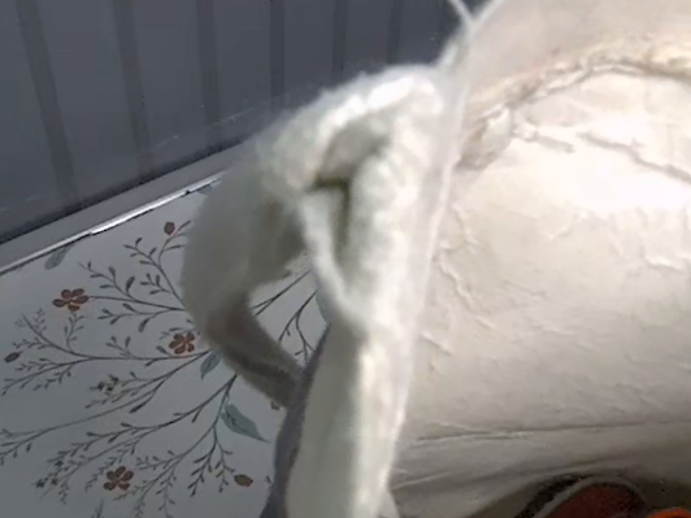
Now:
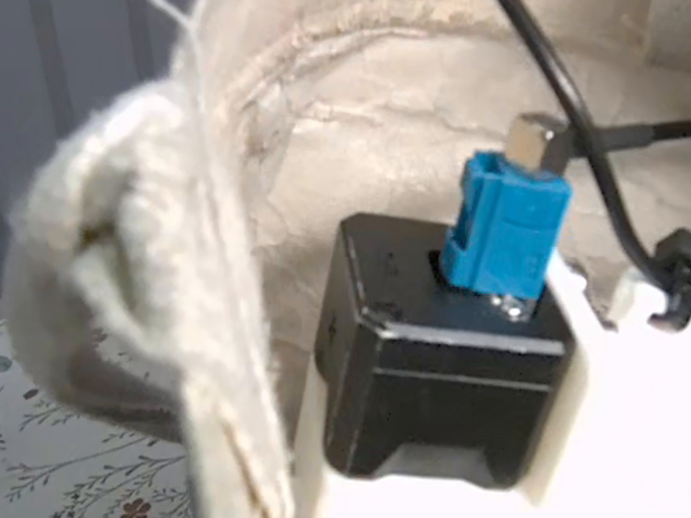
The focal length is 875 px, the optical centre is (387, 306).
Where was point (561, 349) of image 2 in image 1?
moved
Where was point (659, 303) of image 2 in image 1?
moved
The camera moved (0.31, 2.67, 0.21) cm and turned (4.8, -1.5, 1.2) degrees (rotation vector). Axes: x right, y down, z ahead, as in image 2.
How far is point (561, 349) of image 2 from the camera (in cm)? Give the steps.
Same point in image 1: it moved, so can't triangulate
Depth ≈ 11.5 cm
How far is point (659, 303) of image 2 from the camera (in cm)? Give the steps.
Same point in image 1: it moved, so can't triangulate
Depth ≈ 13.0 cm
